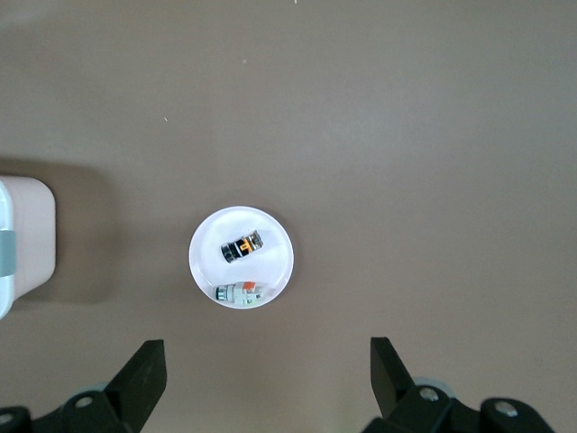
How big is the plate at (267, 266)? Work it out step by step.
Real span ≈ 18.5 cm
Opposite edges: (188, 257), (293, 257)
Apparent span = 293 − 188 = 105 px
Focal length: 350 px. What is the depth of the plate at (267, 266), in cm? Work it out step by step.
Distance = focal length × real span ÷ apparent span = 350 × 18.5 ÷ 105 = 61.7 cm
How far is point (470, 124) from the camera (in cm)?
59.3
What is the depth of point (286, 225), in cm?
62.3
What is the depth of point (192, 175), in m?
0.61
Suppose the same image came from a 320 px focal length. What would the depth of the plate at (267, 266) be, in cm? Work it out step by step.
Distance = focal length × real span ÷ apparent span = 320 × 18.5 ÷ 105 = 56.4 cm
